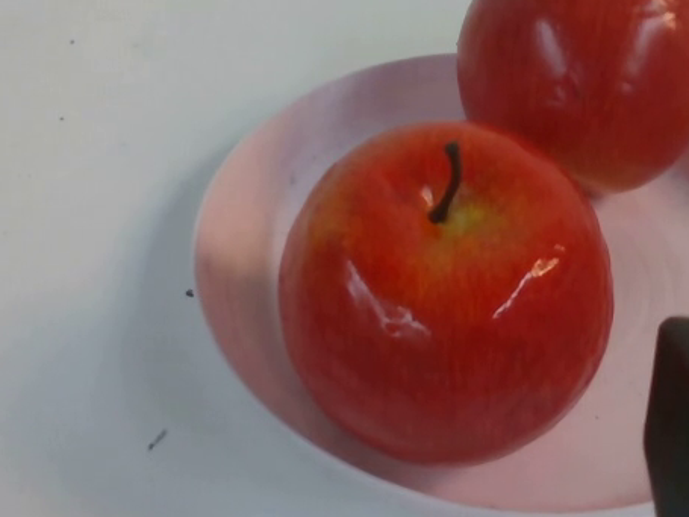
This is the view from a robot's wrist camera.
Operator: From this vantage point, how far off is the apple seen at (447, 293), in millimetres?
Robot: 187mm
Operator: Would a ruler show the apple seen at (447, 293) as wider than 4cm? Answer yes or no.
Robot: Yes
